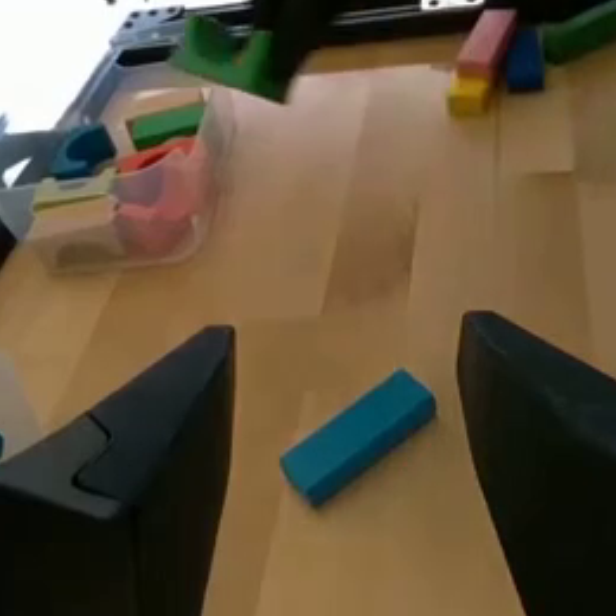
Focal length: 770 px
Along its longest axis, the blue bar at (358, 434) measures 7.7cm.
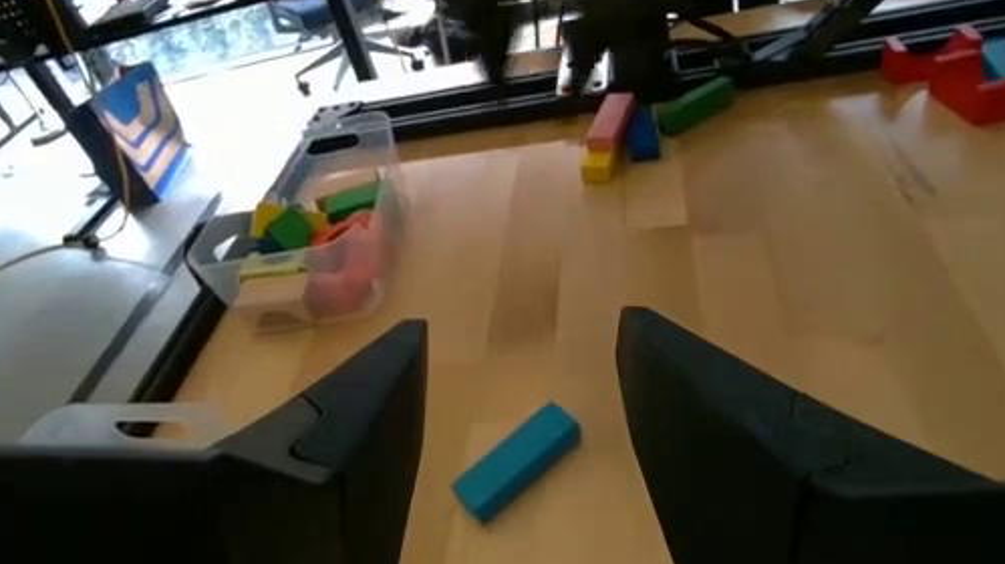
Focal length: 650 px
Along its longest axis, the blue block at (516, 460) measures 7.7cm.
